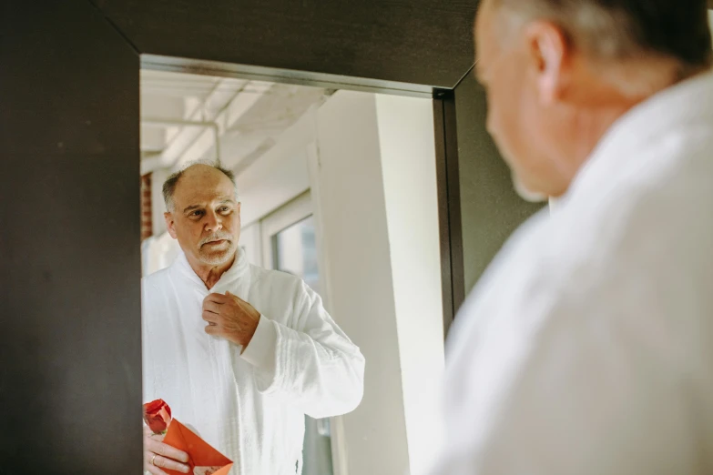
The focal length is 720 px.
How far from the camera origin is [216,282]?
0.85 metres

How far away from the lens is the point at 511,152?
1.51 feet

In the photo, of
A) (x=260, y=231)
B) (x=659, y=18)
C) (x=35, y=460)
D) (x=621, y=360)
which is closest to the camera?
(x=621, y=360)

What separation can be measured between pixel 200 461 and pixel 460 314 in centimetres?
37

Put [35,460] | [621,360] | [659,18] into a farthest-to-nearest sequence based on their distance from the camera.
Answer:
[35,460]
[659,18]
[621,360]

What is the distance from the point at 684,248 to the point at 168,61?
639mm

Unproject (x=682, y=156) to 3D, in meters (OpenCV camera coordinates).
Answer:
(0.14, -0.04, 0.32)

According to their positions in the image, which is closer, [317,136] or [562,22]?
[562,22]

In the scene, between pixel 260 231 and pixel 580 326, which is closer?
pixel 580 326

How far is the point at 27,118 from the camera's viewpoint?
2.36 ft

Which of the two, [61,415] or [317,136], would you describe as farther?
[317,136]

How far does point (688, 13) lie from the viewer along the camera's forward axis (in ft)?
1.34

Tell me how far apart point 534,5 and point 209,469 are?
60 centimetres

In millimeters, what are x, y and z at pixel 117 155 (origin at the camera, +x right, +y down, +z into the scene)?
(-249, -86, 755)

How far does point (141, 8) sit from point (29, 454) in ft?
1.54

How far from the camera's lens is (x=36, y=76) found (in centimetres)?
73

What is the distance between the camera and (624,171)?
32cm

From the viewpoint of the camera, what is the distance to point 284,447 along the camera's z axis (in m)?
0.83

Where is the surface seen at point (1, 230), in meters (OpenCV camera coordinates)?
(-0.34, -0.01, 0.69)

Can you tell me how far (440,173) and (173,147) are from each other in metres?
0.35

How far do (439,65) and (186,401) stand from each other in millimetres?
525

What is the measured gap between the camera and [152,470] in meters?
0.76

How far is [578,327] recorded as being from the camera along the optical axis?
290 millimetres
